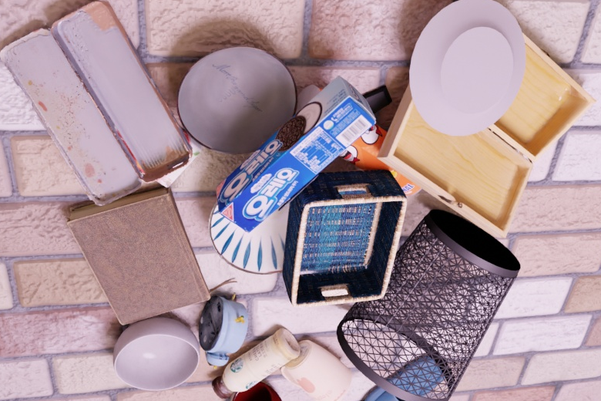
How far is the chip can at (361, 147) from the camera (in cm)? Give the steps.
Opposite edges: (304, 89), (420, 189)
Physical span across the view ~ 21.0 cm
Span in pixels = sqrt((420 - 304)**2 + (189 - 89)**2) = 153 px
Focal length ~ 710 px
Distance = focal length * physical span / span in pixels = 710 * 21.0 / 153 = 97.5 cm
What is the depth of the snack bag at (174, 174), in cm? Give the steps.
Opposite edges: (186, 131), (141, 189)
Physical span across the view ~ 9.5 cm
Span in pixels = sqrt((186 - 141)**2 + (189 - 131)**2) = 73 px
Distance = focal length * physical span / span in pixels = 710 * 9.5 / 73 = 92.4 cm
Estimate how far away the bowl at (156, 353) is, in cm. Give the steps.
Opposite edges: (113, 353), (199, 353)
Physical span across the view ~ 13.8 cm
Span in pixels = 199 - 113 = 86 px
Distance = focal length * physical span / span in pixels = 710 * 13.8 / 86 = 113.9 cm
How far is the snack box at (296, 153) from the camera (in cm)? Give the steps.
Opposite edges: (226, 218), (361, 94)
Physical span across the view ~ 23.0 cm
Span in pixels = sqrt((361 - 226)**2 + (218 - 94)**2) = 183 px
Distance = focal length * physical span / span in pixels = 710 * 23.0 / 183 = 89.2 cm
